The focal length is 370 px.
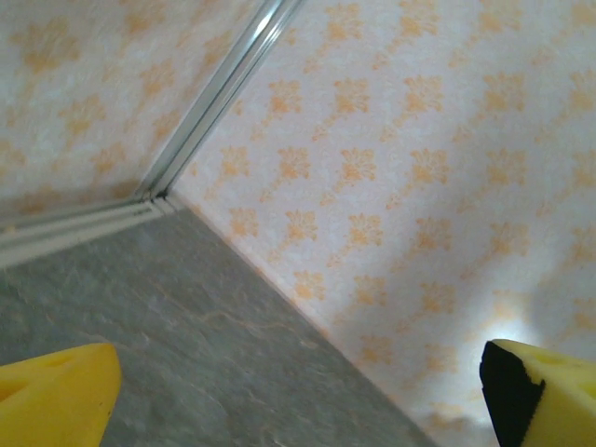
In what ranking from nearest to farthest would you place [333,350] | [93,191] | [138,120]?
[138,120], [93,191], [333,350]

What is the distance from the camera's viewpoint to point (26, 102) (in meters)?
0.317

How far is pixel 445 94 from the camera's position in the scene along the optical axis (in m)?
0.470

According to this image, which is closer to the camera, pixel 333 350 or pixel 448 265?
pixel 448 265

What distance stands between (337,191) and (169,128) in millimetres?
260

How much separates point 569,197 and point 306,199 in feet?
1.111

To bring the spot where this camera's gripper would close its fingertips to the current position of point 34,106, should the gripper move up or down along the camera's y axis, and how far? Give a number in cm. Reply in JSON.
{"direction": "up", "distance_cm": 14.0}

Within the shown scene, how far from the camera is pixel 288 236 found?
1.856 ft

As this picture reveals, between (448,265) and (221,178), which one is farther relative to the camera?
(221,178)

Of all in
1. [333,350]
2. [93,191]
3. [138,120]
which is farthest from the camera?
[333,350]

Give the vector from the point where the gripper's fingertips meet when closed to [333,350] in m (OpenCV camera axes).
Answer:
(0.060, 0.155, 0.457)

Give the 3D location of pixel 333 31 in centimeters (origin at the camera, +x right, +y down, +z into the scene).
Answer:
(5.4, -26.1, 49.1)

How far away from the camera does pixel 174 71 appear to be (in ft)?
1.439

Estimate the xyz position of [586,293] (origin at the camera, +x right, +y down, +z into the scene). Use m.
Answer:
(0.379, 0.090, 0.469)

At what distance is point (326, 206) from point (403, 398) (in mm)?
319

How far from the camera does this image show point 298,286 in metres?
0.575

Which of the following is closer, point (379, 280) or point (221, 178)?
point (379, 280)

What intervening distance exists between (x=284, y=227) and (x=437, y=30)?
0.335 metres

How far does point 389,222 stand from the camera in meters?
0.521

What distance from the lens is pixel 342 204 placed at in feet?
1.756

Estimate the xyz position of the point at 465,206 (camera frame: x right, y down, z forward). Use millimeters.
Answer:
(230, -24, 490)

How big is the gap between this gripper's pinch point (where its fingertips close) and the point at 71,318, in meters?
0.294

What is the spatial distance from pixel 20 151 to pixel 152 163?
217 mm

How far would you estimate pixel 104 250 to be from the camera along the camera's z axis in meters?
0.394

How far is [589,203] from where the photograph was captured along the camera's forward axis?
44.9cm

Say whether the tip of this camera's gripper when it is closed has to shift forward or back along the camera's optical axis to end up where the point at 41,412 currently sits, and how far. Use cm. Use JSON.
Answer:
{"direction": "back", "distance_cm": 2.5}

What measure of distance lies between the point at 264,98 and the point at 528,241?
0.411 meters
